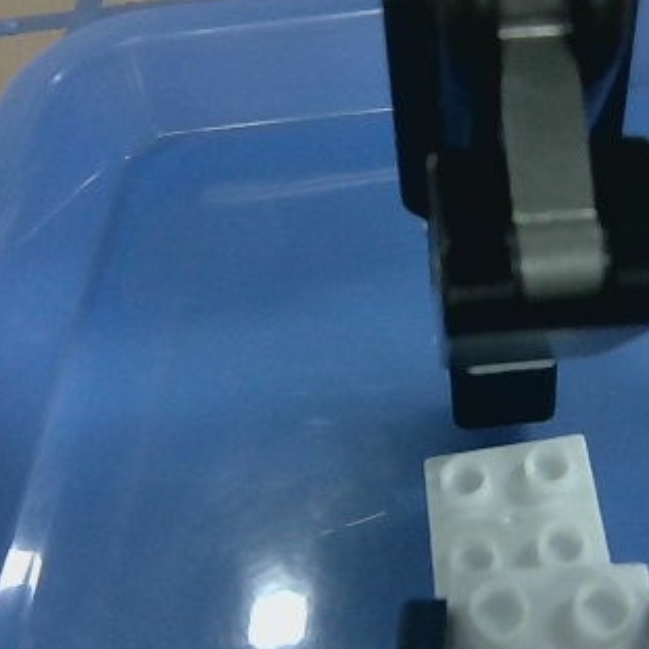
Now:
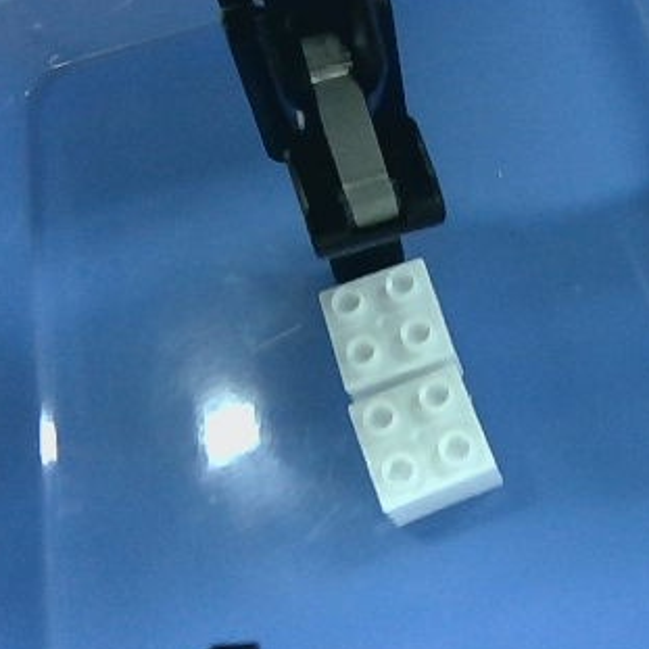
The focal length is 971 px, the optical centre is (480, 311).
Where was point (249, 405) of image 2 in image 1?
[296, 600]
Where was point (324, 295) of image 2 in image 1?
[432, 463]
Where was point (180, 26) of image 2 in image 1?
[323, 112]
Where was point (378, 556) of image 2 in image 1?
out of view
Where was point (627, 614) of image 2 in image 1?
out of view
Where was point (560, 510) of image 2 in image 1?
out of view
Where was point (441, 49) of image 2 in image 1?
hidden
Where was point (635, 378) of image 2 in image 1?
out of view
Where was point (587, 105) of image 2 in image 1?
out of view
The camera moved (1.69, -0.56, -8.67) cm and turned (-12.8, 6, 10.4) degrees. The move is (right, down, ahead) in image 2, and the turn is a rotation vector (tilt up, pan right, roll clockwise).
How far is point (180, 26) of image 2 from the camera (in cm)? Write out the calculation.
Match in image 1: (323, 112)
Lens distortion: small
With the camera's turn undone = (323, 112) rotated by (12.8, -6, -10.4) degrees = (143, -91)
Disparity in y = -91 - 26 = -117 px
Pixels from centre = -91 - 311 = -402 px
Depth = (focal length · move down - pixels from centre · move ahead) / disparity = (971 · (-0.56) - (-402) · (-8.67)) / (-117) = (-543.76 - 3485.34) / (-117) = -4029.1 / (-117) = 34.4 cm
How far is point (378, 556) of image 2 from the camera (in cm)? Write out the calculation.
Match in image 1: out of view, so can't triangulate
Depth ≈ 26.5 cm
